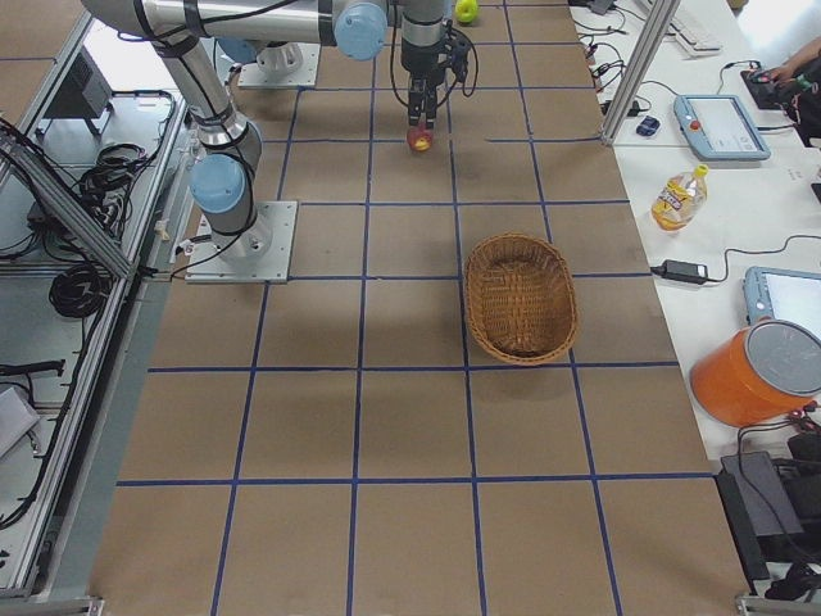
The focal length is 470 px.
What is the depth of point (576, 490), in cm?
93.3
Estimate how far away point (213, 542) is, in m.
0.895
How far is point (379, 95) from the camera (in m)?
1.526
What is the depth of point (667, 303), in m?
1.229
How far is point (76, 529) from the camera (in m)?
1.637
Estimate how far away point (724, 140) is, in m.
1.476
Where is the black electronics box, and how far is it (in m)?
(763, 496), 0.914 m
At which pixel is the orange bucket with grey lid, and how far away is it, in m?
(767, 370), 0.918 m
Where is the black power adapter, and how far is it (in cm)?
(681, 271), 125.0 cm
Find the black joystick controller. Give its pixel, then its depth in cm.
(769, 93), 159.2 cm
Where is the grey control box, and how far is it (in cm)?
(86, 94), 219.7 cm
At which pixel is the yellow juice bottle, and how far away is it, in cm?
(681, 196), 125.3 cm
